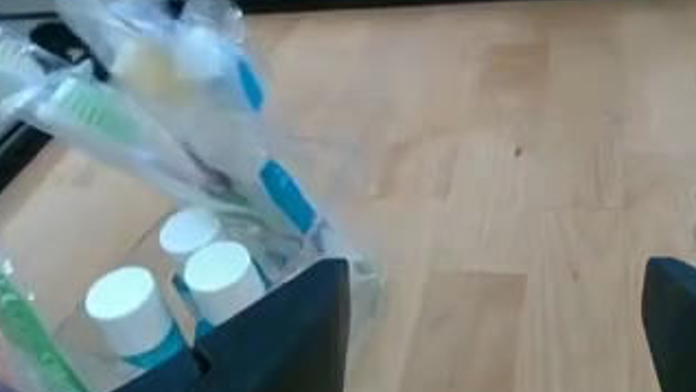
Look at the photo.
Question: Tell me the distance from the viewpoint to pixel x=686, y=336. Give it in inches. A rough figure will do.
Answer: 3 inches.

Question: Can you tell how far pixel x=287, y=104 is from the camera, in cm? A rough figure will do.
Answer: 50 centimetres or so.

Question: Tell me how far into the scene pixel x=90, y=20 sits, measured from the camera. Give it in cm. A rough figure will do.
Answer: It's roughly 21 centimetres from the lens.

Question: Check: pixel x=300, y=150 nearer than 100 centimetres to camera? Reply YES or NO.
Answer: YES

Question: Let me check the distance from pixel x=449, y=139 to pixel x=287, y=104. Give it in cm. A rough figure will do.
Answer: About 13 centimetres.

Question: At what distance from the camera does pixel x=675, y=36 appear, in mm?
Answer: I'd say 455 millimetres.

